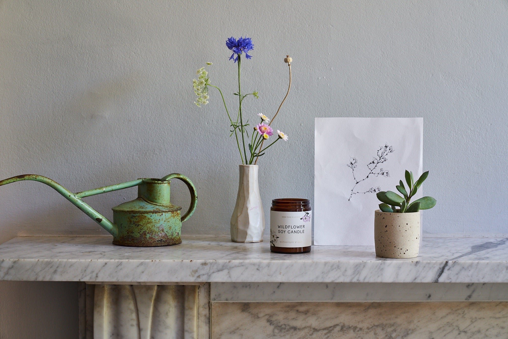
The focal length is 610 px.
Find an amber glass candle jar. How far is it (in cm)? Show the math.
Location: (290, 225)
Edges: (290, 252), (291, 197)
Size in the image = √((291 - 290)² + (252 - 197)²) = 55 px
True size ≈ 8.8 cm
Depth = focal length × true size / size in the image = 610 × 8.8 / 55 = 97.6 cm
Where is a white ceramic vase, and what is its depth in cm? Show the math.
Location: (248, 208)
Edges: (247, 242), (249, 164)
Size in the image = √((249 - 247)² + (242 - 164)²) = 78 px
True size ≈ 13.7 cm
Depth = focal length × true size / size in the image = 610 × 13.7 / 78 = 107.1 cm
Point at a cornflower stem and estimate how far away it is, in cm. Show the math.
Location: (240, 113)
Edges: (237, 55), (242, 162)
Size in the image = √((242 - 237)² + (162 - 55)²) = 107 px
True size ≈ 18.9 cm
Depth = focal length × true size / size in the image = 610 × 18.9 / 107 = 107.7 cm
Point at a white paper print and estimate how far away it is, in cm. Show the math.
Location: (360, 172)
Edges: (319, 244), (390, 118)
Size in the image = √((390 - 319)² + (244 - 118)²) = 145 px
True size ≈ 25.2 cm
Depth = focal length × true size / size in the image = 610 × 25.2 / 145 = 106.0 cm
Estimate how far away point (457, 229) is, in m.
1.144
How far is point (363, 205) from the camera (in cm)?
105.3
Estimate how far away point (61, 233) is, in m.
1.129
